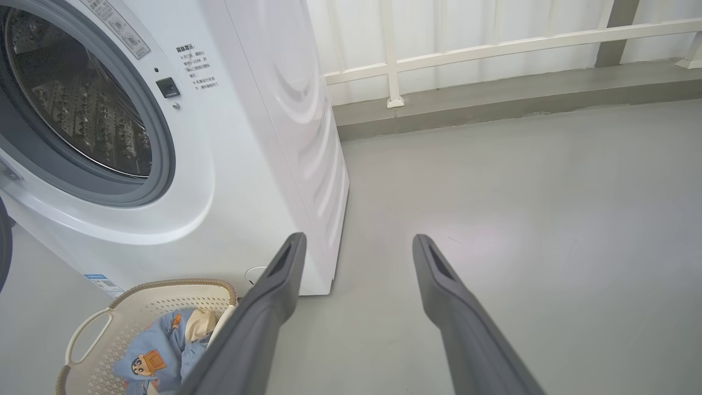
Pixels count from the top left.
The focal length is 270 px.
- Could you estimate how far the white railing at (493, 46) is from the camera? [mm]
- 981 mm
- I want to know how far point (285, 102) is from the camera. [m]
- 0.423 m
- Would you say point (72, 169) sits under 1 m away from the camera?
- yes
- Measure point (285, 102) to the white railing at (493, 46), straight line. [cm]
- 92.2 cm
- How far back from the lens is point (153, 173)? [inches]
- 16.0 in
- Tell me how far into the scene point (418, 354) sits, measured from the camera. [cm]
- 44.7 cm
